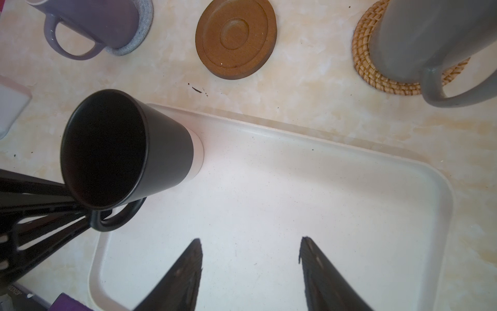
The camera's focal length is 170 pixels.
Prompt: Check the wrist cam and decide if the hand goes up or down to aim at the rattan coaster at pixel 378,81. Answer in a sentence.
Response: Per the wrist feed, pointing the jaws at the rattan coaster at pixel 378,81 needs a move up.

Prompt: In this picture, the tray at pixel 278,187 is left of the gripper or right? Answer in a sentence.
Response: To bring the tool in line with the tray, nudge it right.

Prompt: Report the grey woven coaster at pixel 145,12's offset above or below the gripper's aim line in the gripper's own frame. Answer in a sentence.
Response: The gripper's vertical error to the grey woven coaster at pixel 145,12, expressed in its own frame, is 14.2cm up.

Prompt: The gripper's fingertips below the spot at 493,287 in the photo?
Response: No.

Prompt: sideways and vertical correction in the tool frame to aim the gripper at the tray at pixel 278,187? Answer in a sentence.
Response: To line the gripper up with the tray at pixel 278,187 in its own frame, it should move 3.5cm right and 4.1cm down.

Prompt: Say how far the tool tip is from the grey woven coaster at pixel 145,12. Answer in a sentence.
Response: The gap from the gripper tips to the grey woven coaster at pixel 145,12 is around 34.2cm.

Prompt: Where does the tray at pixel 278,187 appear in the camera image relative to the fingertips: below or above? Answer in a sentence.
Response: The tray at pixel 278,187 appears above the fingertips in the camera image.

